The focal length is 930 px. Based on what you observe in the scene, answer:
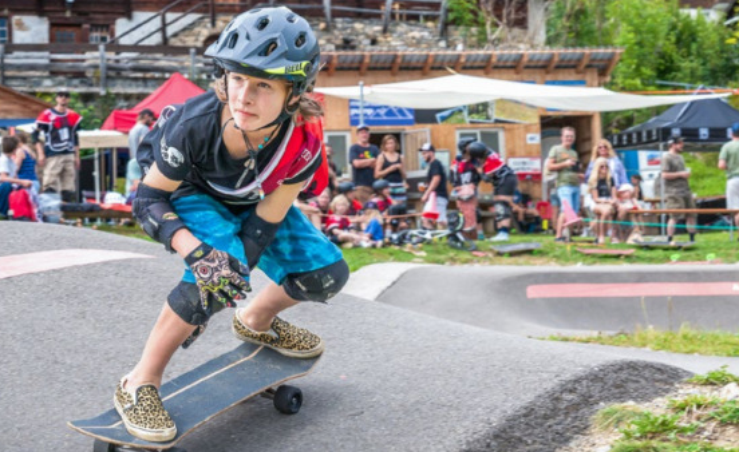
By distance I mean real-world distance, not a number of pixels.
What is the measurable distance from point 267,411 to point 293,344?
1.28ft

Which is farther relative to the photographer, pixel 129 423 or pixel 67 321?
pixel 67 321

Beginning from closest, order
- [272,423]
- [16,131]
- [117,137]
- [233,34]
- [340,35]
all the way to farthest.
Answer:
[233,34]
[272,423]
[16,131]
[117,137]
[340,35]

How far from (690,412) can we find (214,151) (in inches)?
102

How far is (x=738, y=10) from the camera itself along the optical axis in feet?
159

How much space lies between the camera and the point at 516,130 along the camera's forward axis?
23389 millimetres

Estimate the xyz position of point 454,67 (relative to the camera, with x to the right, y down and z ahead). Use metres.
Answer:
(2.19, -4.09, 23.86)

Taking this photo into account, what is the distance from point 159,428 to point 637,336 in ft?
17.8

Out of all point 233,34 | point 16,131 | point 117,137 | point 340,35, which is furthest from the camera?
point 340,35

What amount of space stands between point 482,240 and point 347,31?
20385 millimetres

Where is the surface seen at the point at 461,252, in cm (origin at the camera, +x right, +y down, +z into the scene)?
(142, 40, 1436)

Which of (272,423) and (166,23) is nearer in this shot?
(272,423)

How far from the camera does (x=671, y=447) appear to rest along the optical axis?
3999 millimetres

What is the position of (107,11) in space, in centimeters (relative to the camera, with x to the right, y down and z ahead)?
(-1021, -838, 3623)

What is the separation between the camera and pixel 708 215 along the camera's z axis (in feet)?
67.8

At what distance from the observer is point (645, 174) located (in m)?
25.6

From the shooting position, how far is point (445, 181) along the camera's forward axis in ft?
52.8

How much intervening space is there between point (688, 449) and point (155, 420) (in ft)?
7.75

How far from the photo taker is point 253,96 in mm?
4037

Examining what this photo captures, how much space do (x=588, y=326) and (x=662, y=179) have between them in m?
7.14

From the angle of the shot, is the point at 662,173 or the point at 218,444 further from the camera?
the point at 662,173

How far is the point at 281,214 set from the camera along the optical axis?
4468 millimetres

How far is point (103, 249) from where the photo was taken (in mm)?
8666
